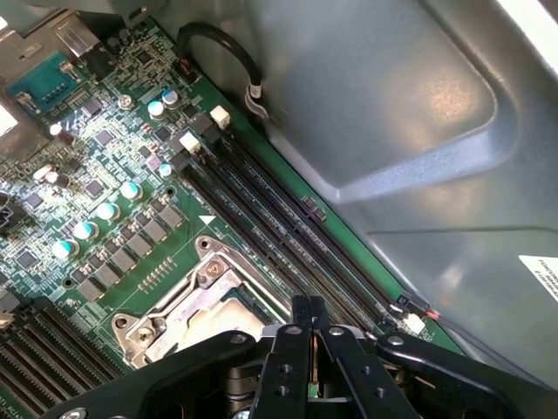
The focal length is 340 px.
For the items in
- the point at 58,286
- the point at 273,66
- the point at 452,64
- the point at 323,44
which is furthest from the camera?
the point at 58,286

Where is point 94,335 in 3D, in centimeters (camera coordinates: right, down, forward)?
(-9.0, 6.0, 16.7)

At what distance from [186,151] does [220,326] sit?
91 millimetres

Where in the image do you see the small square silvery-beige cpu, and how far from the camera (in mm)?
(241, 316), 174 mm

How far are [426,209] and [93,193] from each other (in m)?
0.15

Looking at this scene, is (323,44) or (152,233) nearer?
(323,44)

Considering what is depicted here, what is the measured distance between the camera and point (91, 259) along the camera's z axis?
0.553ft

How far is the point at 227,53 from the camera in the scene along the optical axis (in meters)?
0.15

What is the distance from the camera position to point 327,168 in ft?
0.56

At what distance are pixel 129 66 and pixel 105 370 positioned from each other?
15.4 centimetres

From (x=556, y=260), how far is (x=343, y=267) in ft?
0.36

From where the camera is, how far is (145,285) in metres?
0.17

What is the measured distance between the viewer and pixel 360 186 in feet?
0.50

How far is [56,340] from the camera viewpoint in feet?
0.53

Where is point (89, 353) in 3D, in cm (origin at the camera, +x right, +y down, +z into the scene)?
(-9.1, 6.7, 16.3)

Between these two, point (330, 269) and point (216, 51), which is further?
point (330, 269)

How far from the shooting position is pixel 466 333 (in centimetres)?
17.9

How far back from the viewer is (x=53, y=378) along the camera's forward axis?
160mm
